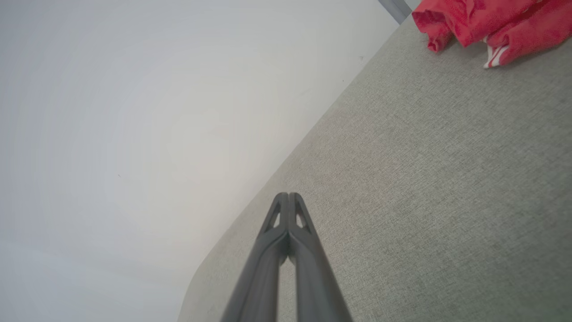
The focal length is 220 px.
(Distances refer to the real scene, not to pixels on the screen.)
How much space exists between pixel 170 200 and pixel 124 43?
39.9 cm

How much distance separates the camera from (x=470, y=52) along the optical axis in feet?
0.642

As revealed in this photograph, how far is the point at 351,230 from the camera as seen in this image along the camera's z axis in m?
0.210

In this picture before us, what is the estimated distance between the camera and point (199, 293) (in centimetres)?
53.3

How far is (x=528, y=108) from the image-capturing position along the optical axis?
0.136 m

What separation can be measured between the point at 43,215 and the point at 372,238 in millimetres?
826

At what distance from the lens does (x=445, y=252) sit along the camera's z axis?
0.140 metres

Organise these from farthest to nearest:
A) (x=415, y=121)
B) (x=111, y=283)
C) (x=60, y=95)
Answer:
(x=111, y=283) → (x=60, y=95) → (x=415, y=121)

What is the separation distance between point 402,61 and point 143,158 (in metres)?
0.590

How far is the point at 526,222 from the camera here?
0.114 m

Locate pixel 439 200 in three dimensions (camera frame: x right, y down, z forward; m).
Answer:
(0.112, 0.029, 0.157)

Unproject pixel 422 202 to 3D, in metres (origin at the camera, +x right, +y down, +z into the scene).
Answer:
(0.105, 0.032, 0.167)

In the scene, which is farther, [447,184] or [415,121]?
[415,121]

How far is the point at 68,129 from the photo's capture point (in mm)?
472

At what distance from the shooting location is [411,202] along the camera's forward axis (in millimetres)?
174

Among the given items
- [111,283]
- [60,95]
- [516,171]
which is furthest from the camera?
[111,283]

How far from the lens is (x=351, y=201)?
8.92 inches

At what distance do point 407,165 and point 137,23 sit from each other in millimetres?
526

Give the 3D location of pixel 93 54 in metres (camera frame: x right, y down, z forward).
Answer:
(-0.379, -0.211, 0.421)

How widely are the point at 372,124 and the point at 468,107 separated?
0.322 ft

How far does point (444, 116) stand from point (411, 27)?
20.7 cm

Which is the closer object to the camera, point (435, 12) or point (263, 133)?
point (435, 12)

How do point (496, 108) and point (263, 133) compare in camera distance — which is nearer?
point (496, 108)
